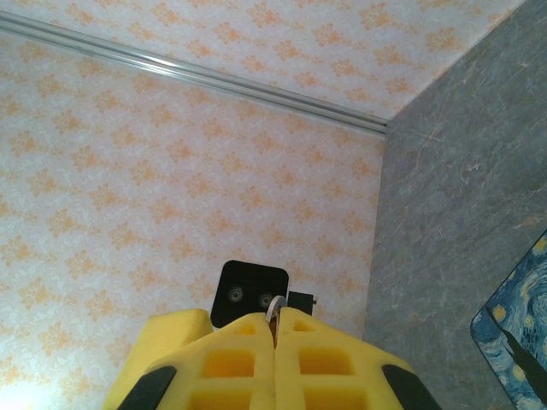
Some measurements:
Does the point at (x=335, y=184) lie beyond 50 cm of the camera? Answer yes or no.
Yes
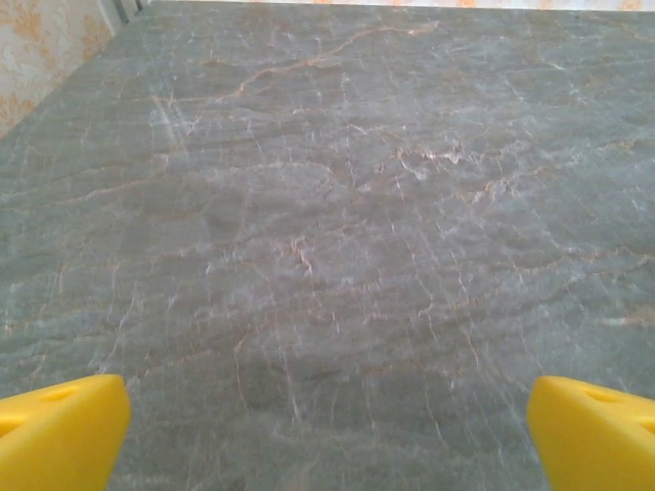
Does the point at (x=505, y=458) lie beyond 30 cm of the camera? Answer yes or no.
No
